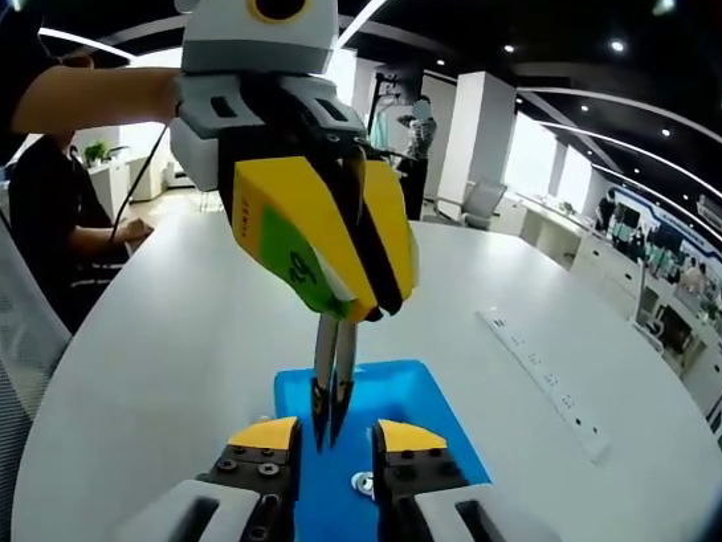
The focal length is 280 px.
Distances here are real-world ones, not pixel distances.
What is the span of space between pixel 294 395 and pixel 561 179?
6.349 m

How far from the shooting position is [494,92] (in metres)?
3.213

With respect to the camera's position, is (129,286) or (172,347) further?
(129,286)

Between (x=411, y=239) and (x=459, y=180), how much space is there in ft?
14.350

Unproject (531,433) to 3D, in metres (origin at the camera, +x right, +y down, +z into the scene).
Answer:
(0.183, 0.162, 0.215)

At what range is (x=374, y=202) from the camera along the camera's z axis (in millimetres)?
79

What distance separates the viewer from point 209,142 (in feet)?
0.234

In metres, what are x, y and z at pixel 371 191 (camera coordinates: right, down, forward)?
(0.003, -0.024, 0.081)

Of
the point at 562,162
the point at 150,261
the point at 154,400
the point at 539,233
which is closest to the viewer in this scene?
the point at 154,400

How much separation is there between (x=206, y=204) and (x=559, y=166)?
6.249 metres

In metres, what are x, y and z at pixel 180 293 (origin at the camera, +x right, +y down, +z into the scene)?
(-0.243, 0.026, 0.323)

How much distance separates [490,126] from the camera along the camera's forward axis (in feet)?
11.433

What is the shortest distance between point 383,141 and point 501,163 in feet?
10.080

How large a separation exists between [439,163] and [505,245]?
397.4 cm

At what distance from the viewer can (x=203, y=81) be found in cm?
8.8

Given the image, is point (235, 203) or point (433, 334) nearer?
point (235, 203)

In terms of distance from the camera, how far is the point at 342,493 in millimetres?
151

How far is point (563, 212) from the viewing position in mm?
3726

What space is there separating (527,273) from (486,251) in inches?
5.24

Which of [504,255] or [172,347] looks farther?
[504,255]

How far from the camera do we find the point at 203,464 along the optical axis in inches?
5.70

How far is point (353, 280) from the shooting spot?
62mm

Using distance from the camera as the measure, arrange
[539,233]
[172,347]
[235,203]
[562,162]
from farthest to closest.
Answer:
[562,162], [539,233], [172,347], [235,203]
